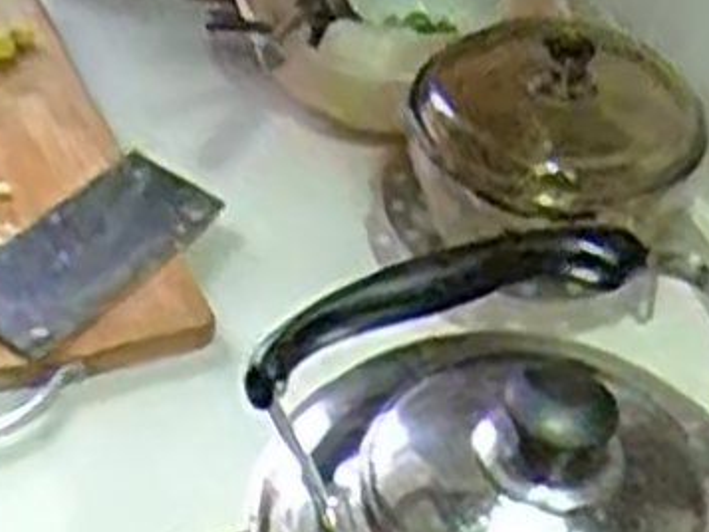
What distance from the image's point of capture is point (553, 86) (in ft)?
2.909

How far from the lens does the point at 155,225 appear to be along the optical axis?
0.964 meters

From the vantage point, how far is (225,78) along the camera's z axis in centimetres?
107.2

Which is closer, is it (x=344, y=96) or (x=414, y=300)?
(x=414, y=300)

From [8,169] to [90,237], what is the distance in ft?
0.441

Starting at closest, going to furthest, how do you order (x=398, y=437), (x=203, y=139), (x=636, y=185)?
(x=398, y=437) < (x=636, y=185) < (x=203, y=139)

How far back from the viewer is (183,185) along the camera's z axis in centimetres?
99.9

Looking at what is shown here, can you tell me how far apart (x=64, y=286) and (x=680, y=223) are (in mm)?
375

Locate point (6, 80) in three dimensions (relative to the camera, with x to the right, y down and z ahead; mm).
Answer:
(-244, -131, 1065)

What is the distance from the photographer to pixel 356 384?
0.636 meters

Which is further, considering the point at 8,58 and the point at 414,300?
the point at 8,58

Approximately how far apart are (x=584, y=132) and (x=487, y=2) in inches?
10.92

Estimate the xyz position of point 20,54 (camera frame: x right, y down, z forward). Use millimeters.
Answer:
(-238, -151, 1080)

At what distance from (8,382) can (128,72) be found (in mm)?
302

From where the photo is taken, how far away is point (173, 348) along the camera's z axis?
0.899 metres

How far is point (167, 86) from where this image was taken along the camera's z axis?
107.8 centimetres

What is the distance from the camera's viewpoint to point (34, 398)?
2.843 feet

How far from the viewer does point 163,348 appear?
2.942 ft

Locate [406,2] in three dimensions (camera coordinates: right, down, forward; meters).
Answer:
(0.036, -0.189, 1.112)

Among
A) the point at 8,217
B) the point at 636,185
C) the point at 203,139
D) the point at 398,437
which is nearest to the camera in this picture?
the point at 398,437

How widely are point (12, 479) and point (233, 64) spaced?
36.7 centimetres

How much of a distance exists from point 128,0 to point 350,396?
0.568 meters

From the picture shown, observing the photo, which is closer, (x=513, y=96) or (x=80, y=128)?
(x=513, y=96)
